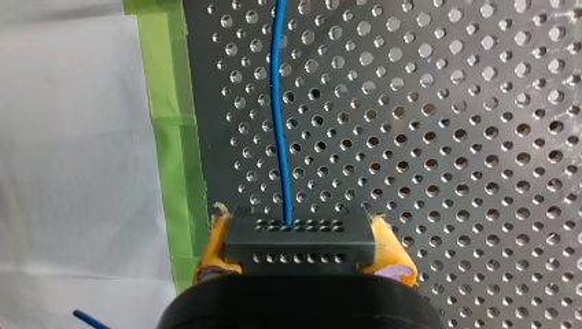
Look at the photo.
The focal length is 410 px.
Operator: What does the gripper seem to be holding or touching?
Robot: A dark block with rows of holes
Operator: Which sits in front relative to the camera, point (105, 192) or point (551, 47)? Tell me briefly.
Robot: Point (551, 47) is the nearer one.
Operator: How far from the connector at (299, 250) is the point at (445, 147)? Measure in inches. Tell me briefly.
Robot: Somewhere around 8.8 inches.
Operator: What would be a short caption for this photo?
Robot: Gripper over a perforated metal sheet
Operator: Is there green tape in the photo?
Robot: Yes, a strip of green tape runs along the left side of the metal sheet.
